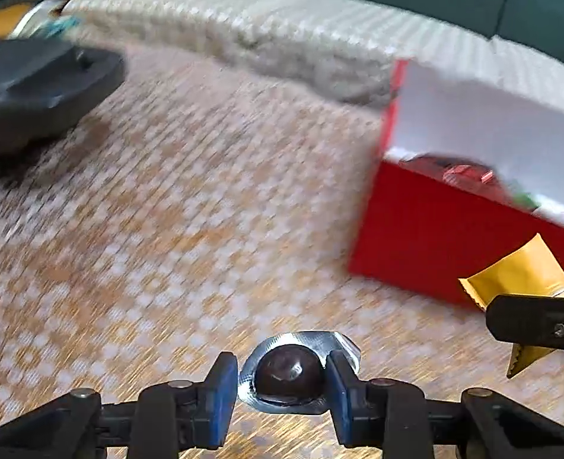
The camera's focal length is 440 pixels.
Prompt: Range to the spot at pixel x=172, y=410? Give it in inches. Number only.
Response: 3.5

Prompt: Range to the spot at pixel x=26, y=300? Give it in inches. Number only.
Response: 10.9

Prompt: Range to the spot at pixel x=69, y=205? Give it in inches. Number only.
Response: 14.1

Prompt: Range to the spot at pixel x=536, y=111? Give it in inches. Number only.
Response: 15.5

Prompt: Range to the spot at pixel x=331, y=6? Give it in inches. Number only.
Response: 47.8

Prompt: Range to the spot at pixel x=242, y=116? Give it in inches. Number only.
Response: 19.5

